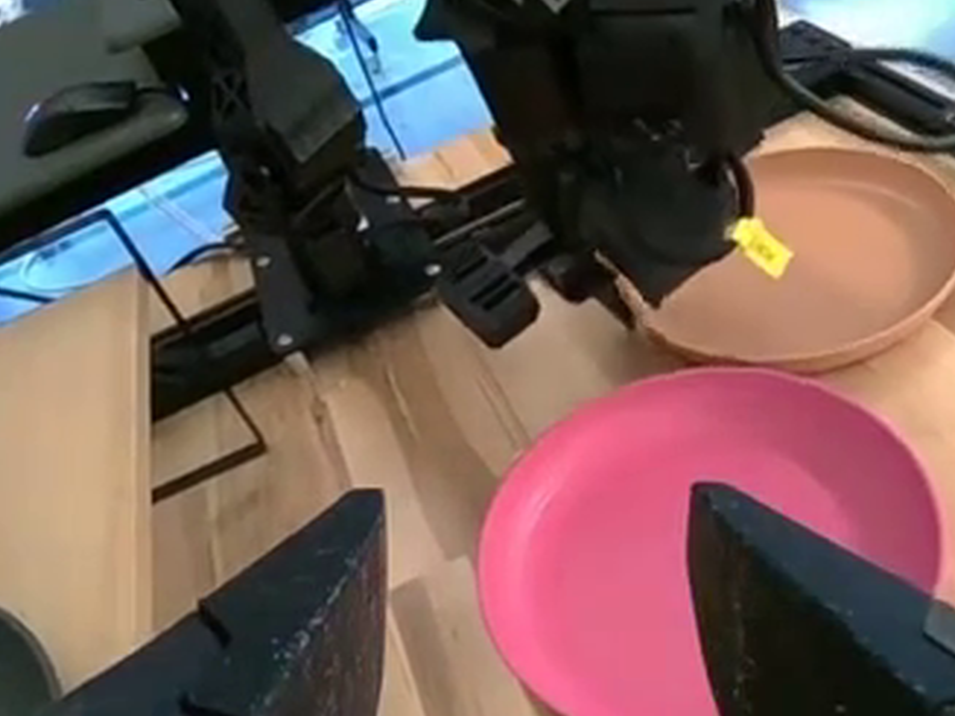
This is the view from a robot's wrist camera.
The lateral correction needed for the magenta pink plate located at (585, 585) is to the right.
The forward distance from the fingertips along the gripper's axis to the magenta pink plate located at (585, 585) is 0.275 m.
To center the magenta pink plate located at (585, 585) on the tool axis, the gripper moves 0.051 m to the right and 0.191 m down.
